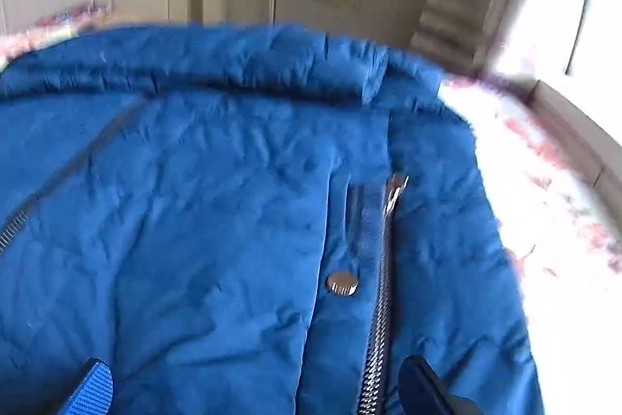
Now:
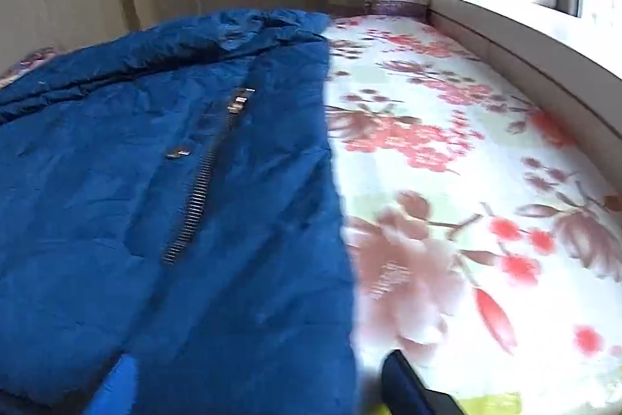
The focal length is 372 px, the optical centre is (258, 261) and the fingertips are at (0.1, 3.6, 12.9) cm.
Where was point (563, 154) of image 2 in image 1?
out of view
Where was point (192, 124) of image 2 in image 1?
[341, 221]
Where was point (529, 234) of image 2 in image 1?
out of view
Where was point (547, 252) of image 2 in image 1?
out of view
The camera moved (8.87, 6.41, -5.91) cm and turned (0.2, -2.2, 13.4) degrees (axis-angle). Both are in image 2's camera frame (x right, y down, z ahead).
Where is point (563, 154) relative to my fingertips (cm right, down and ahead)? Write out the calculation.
Match in image 1: out of view, so can't triangulate
Estimated depth ≈ 19.1 cm
Right of the camera ≈ 21.9 cm
Down from the camera ≈ -7.7 cm
From the fingertips = (right, down, depth) − fingertips = (21.9, -7.7, 19.1) − (0.1, 3.6, 12.9) = (21.8, -11.3, 6.2) cm
Between the fingers? no
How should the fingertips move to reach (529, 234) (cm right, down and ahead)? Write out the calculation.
Match in image 1: out of view, so can't triangulate
Estimated depth ≈ 14.8 cm
Right of the camera ≈ 13.4 cm
Down from the camera ≈ -1.4 cm
From the fingertips = (right, down, depth) − fingertips = (13.4, -1.4, 14.8) − (0.1, 3.6, 12.9) = (13.3, -5.0, 1.9) cm
Between the fingers? no
